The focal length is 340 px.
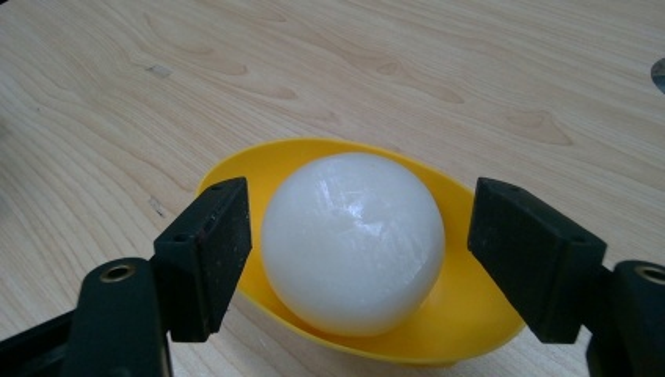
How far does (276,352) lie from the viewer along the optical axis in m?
0.15

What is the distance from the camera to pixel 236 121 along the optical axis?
0.765 ft

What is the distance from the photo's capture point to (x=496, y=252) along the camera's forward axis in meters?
0.09

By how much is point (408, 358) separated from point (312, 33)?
251 mm

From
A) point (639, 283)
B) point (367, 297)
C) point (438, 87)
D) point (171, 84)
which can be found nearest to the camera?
point (639, 283)

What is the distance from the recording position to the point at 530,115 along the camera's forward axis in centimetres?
21.3

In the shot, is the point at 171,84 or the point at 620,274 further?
the point at 171,84

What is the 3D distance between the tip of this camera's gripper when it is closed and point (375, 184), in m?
0.01

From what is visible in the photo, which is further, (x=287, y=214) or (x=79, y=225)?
(x=79, y=225)

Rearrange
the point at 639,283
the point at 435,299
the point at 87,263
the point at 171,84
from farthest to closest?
the point at 171,84
the point at 87,263
the point at 435,299
the point at 639,283

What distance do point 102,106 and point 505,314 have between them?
0.29 metres

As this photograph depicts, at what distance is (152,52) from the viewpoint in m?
0.28

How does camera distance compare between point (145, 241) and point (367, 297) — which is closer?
point (367, 297)

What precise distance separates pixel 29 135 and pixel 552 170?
35.0 cm

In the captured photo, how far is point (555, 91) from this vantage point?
8.70 inches

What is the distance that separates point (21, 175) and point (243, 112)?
154 millimetres

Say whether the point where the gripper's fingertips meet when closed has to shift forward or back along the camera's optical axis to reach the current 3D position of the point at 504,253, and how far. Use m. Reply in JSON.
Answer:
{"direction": "back", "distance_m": 0.028}

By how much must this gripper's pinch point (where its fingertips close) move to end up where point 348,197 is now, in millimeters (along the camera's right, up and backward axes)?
(-3, 3, -5)

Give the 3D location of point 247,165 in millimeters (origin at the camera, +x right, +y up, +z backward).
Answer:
(-37, 10, -148)

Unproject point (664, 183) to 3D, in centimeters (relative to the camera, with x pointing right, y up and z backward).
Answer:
(17.8, 0.3, -18.2)

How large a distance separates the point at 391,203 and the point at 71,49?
333 mm

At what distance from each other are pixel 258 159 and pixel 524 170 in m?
0.15

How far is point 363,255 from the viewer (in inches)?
4.24

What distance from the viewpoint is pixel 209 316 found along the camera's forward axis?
7.2cm

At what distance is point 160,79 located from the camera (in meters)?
0.26

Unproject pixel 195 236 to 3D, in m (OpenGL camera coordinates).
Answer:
(-0.028, -0.010, -0.069)

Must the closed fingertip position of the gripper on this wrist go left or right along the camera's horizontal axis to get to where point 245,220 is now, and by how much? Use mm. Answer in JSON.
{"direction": "left", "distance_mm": 33}
